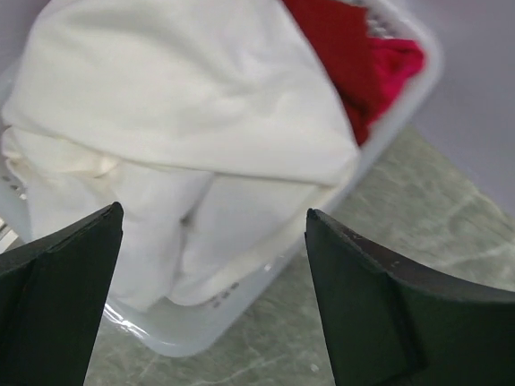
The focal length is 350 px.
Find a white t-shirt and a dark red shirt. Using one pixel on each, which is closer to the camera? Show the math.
White t-shirt: pixel (184, 90), depth ≈ 21.9 cm
Dark red shirt: pixel (331, 37), depth ≈ 28.1 cm
Depths: 21.9 < 28.1
Answer: white t-shirt
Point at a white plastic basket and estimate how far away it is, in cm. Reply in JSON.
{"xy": [202, 327], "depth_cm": 26.5}
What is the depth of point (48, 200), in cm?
23.8
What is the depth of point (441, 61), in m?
0.296
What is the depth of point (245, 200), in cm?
24.4
